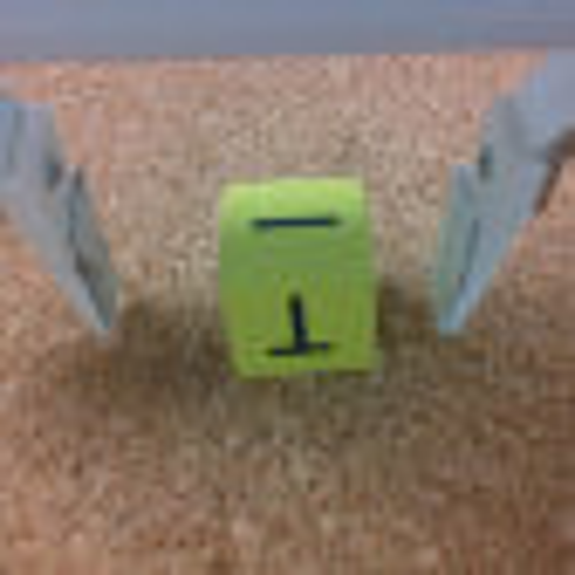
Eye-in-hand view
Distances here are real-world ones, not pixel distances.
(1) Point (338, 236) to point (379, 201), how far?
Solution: 6.4 cm
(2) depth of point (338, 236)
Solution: 16.1 cm
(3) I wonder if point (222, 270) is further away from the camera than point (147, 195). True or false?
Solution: false
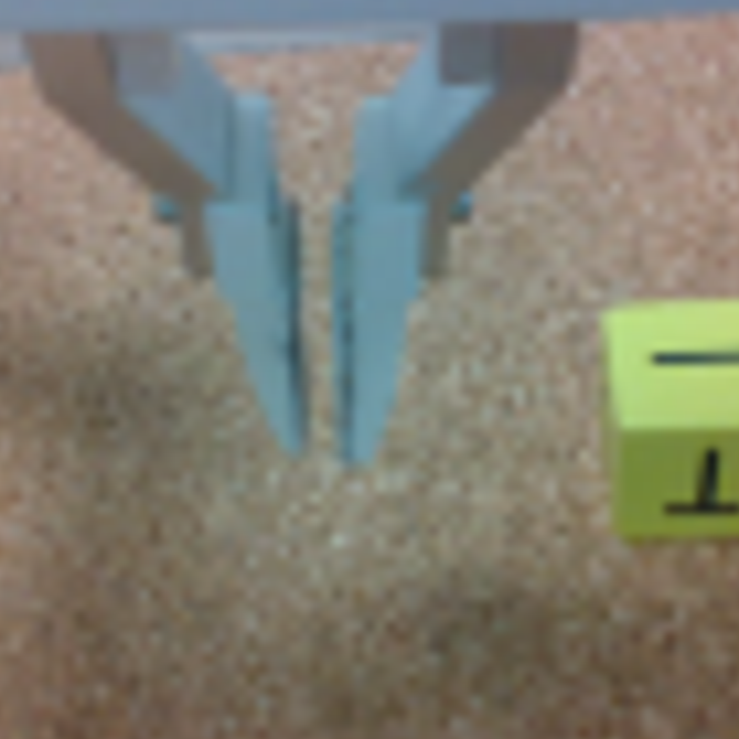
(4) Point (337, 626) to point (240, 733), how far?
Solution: 2.8 cm
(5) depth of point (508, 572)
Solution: 22.5 cm
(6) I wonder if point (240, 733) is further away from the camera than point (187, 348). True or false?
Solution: false
